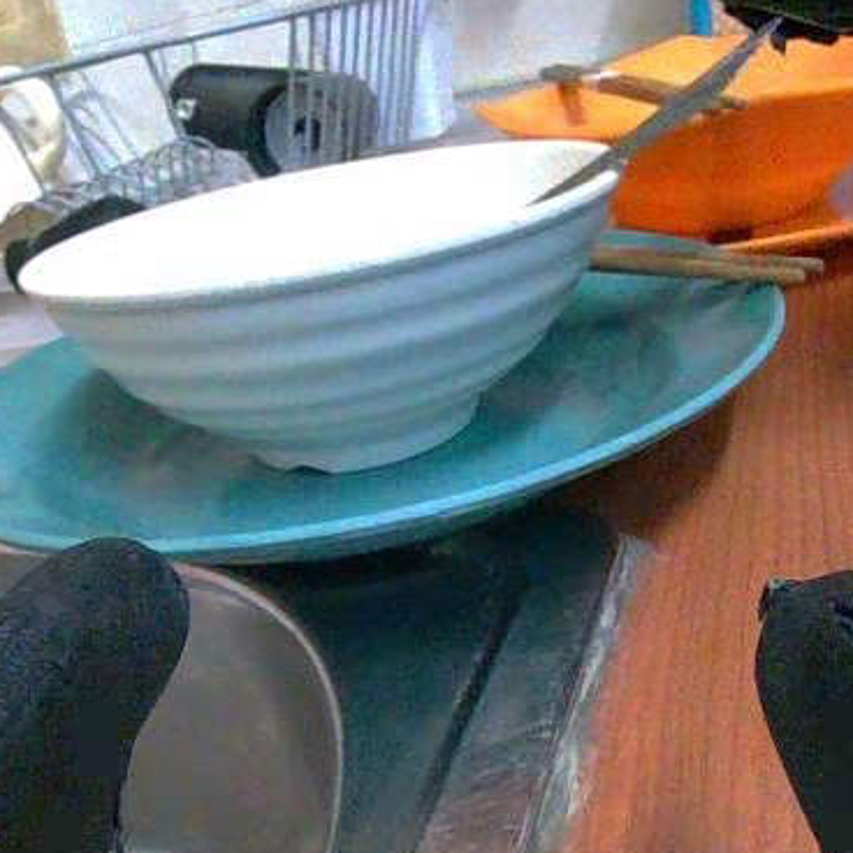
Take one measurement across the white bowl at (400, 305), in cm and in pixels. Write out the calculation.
Real span ≈ 11.8 cm
Edges: (99, 366), (583, 269)
Span in the image = √((583 − 99)² + (366 − 269)²) = 494 px
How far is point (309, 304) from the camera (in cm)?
18.8
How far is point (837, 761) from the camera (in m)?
0.083
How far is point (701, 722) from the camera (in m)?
0.171
